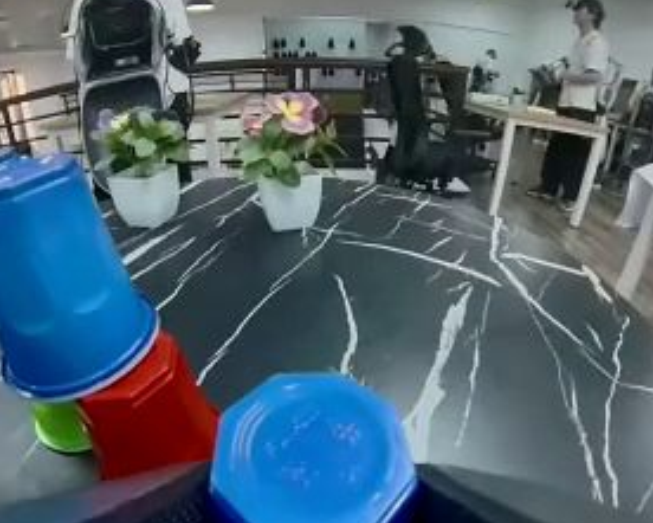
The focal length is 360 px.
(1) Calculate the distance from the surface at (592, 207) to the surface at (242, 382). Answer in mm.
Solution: My estimate is 3574 millimetres.
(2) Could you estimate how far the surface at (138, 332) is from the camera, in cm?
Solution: Maybe 14 centimetres.
